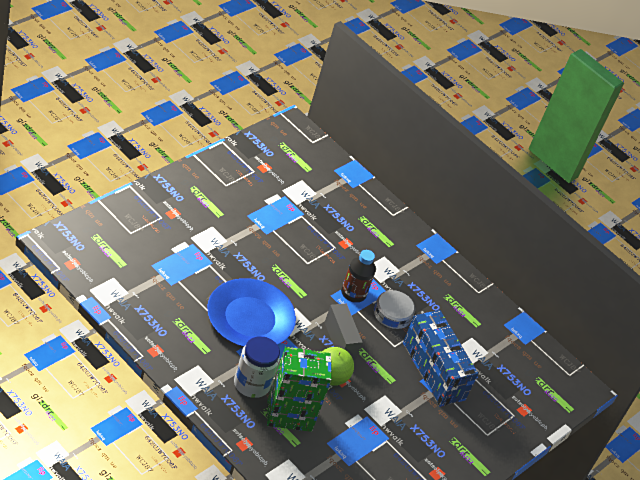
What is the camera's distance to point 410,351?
3179 millimetres

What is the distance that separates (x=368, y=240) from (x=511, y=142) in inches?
69.29

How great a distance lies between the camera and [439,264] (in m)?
3.387

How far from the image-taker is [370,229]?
3.413m

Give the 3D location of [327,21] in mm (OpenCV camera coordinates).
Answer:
(26, -756, 5254)

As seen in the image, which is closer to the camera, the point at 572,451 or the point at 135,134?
the point at 572,451

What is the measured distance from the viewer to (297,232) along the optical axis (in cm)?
335.6

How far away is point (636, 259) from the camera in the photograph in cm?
478.6

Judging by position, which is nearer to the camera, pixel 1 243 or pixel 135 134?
pixel 1 243

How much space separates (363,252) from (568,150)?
1.880m

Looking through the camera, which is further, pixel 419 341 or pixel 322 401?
pixel 419 341

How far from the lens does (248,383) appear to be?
2.983 meters

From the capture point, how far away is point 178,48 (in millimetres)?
4982

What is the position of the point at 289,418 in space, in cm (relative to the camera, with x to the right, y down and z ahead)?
(-6.0, 34.8, 296.1)

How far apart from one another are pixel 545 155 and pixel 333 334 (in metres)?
2.018

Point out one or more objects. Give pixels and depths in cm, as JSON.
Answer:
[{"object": "box", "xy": [299, 389], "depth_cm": 289.4}, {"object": "plate", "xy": [251, 311], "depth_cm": 316.5}]

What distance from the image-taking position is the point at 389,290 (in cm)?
325.5

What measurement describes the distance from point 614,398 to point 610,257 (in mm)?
303
